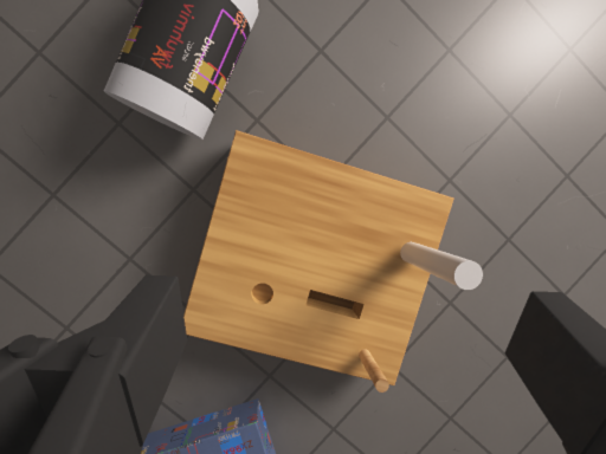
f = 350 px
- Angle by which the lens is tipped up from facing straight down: 7 deg
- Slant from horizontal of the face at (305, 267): 0 deg
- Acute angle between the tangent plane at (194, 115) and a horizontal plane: 58 deg
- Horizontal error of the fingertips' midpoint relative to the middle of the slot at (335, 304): 1.1 inches
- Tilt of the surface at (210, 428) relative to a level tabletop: 90 deg
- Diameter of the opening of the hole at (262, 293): 0.5 inches
